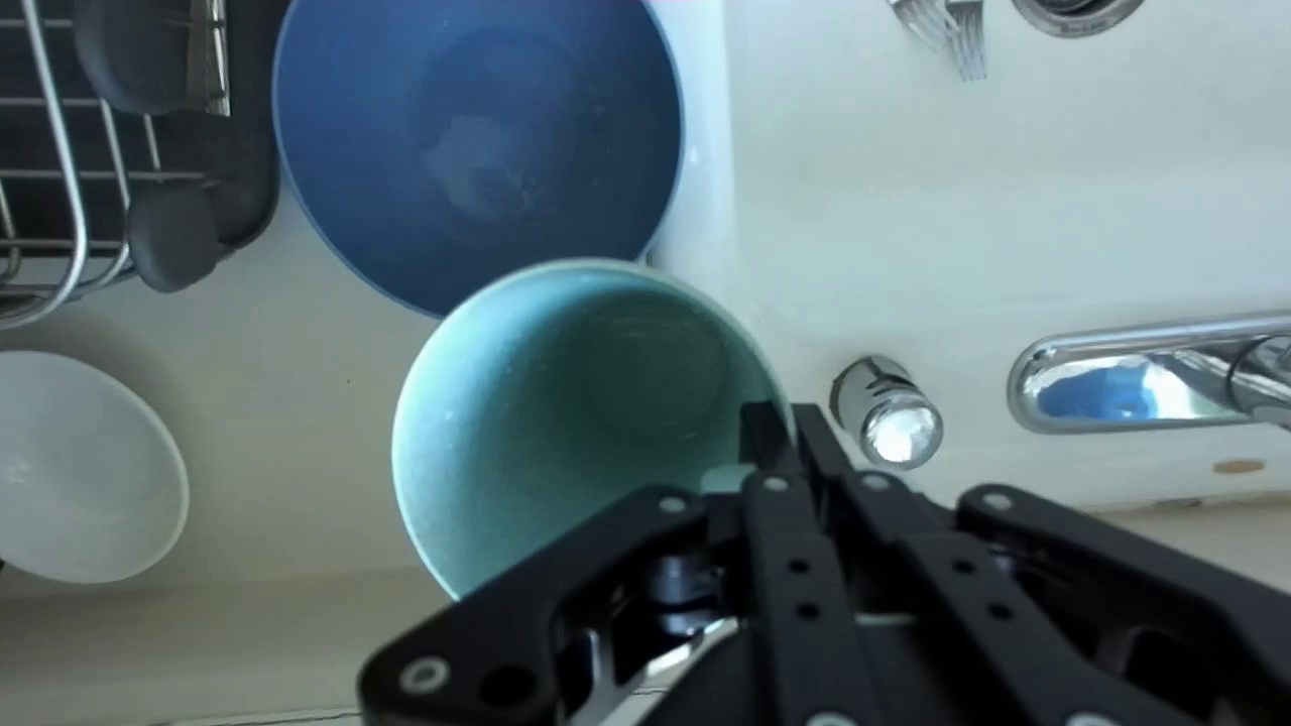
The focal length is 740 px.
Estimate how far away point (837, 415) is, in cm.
40.6
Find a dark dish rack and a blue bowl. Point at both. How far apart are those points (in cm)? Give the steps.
Dark dish rack: at (55, 240), depth ≈ 33.7 cm
Blue bowl: at (477, 114), depth ≈ 36.8 cm
Difference in the image plane ≈ 19.7 cm
Depth difference = 36.8 − 33.7 = 3.1 cm
Distance = √(difference in the image plane² + depth difference²) = √(19.7² + 3.1²) = 19.9 cm
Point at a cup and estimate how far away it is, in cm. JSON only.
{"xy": [540, 450], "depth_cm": 22.8}
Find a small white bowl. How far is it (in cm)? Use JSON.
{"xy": [92, 462], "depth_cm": 41.8}
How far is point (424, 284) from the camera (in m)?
0.346
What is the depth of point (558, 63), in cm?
35.8
